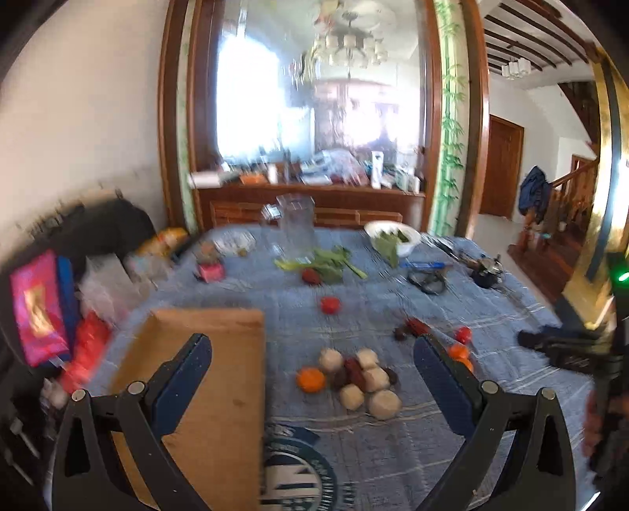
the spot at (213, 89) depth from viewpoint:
105.0cm.
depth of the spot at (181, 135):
115.6cm.
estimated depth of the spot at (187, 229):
145.3cm.
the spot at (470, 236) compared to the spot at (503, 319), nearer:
The spot at (503, 319).
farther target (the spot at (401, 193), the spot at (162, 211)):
The spot at (162, 211).
